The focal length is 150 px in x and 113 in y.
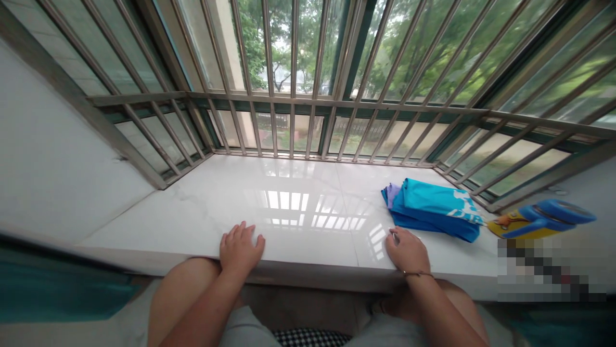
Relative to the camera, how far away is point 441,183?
2.738 ft

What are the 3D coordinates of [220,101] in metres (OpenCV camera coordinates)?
(-0.412, -0.440, 0.738)

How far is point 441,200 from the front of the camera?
0.537 m

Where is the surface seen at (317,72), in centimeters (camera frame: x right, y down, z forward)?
(5.5, -51.6, 60.4)

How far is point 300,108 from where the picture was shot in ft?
2.511

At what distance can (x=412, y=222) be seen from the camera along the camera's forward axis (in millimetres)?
554

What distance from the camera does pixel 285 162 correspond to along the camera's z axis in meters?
0.990

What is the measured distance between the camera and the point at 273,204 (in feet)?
4.896

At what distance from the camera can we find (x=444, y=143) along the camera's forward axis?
2.959 ft

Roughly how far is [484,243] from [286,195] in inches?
45.56

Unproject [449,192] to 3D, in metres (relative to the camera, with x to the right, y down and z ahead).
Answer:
(0.549, 0.116, 0.560)

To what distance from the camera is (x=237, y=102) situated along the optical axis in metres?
0.763

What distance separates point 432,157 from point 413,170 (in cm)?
21.0

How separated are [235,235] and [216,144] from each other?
0.808 m

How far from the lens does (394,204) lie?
1.893 ft

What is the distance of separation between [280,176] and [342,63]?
0.877m
